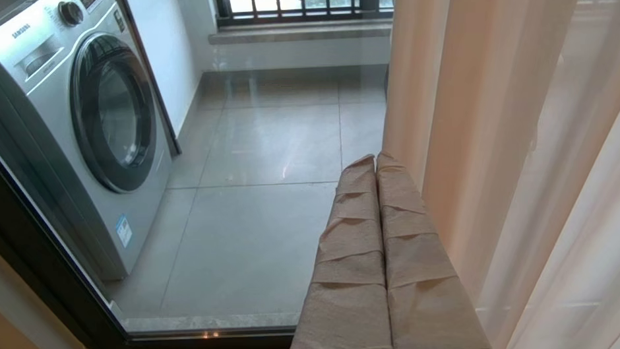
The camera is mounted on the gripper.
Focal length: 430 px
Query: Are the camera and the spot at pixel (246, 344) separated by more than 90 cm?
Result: yes
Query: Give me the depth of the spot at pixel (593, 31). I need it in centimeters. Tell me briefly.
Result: The spot at pixel (593, 31) has a depth from the camera of 41.0 cm.
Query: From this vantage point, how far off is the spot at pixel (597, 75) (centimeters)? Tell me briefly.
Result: The depth of the spot at pixel (597, 75) is 43.2 cm.
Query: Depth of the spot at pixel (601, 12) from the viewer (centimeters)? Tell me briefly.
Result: From the viewpoint of this photo, the spot at pixel (601, 12) is 39.8 cm away.
